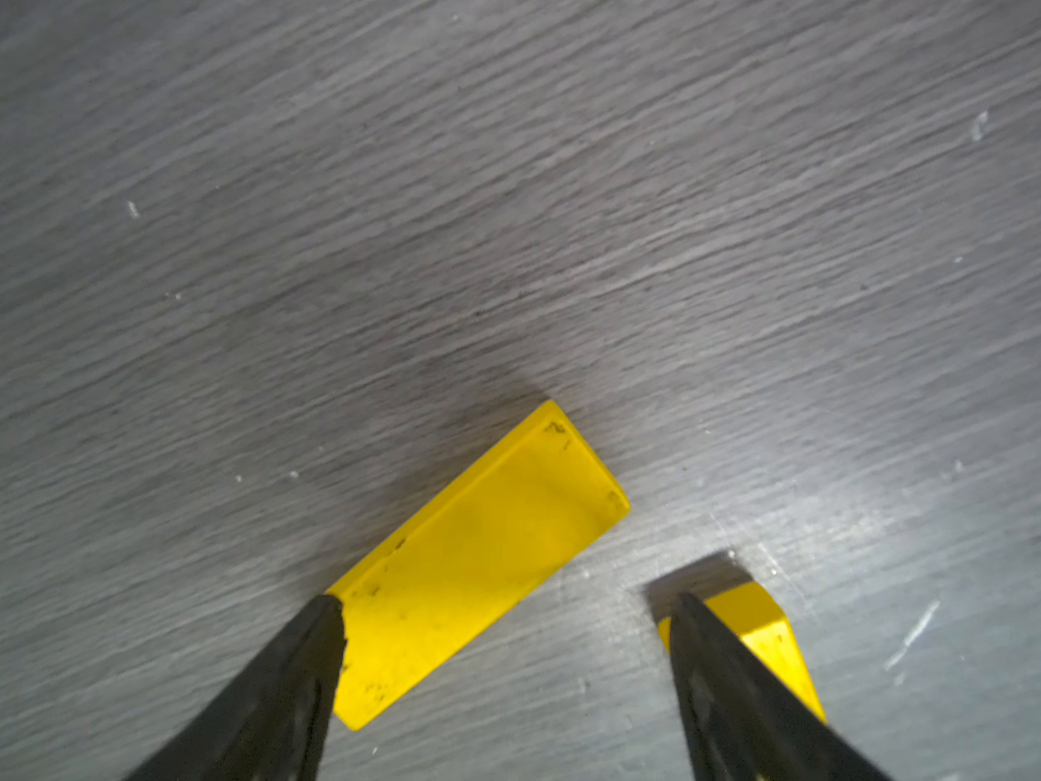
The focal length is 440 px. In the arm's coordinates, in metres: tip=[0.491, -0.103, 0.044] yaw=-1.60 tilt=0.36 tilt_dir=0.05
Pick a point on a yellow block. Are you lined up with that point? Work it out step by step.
Yellow block: at (468, 567)
Going straight down, the gripper lands at: (495, 597)
Offset right in the picture ≈ -0.006 m
Offset up in the picture ≈ 0.007 m
Picture right, in the arm's axes = (cos(yaw), sin(yaw)) = (cos(-1.60), sin(-1.60)) = (-0.029, -1.000)
Picture up, in the arm's axes = (-sin(yaw), cos(yaw)) = (1.000, -0.029)
Move = offset right * picture right + offset up * picture up = -0.006 * (-0.029, -1.000) + 0.007 * (1.000, -0.029) = (0.007, 0.006) m
Target = tip + move = (0.491, -0.103) + (0.007, 0.006) = (0.498, -0.097) m
Distance to move = sqrt(0.007^2 + 0.006^2) = 0.009 m
Lined up (within 0.02 m)? 0.009 < 0.02, so yes
